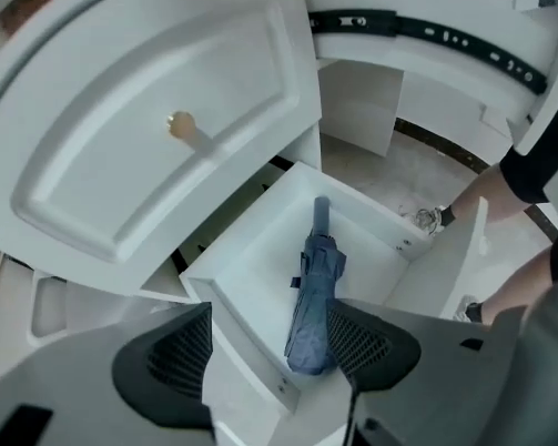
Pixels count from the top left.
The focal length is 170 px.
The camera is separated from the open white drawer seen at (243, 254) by 13.5 inches.
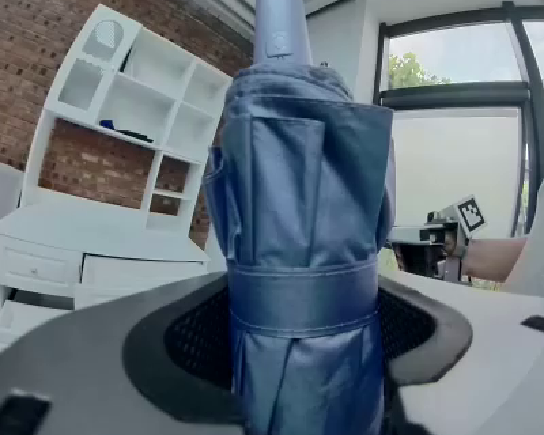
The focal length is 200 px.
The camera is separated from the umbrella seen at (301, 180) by 2.9 inches.
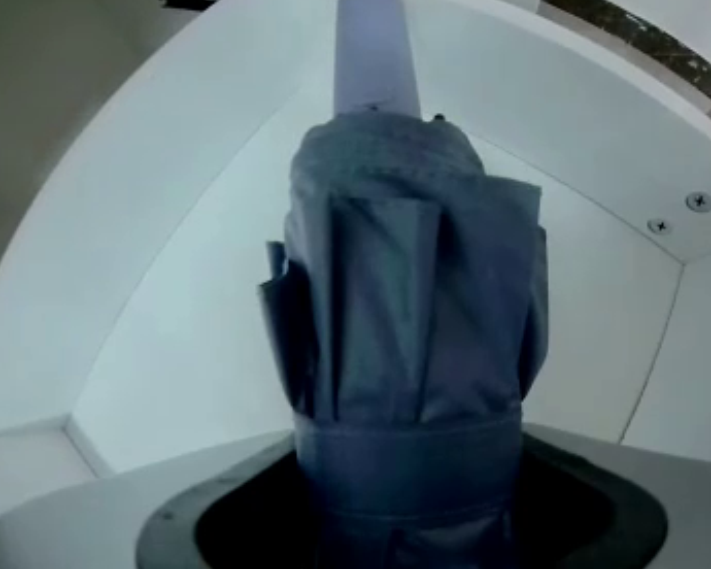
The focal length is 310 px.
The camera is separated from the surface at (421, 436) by 2.7 inches.
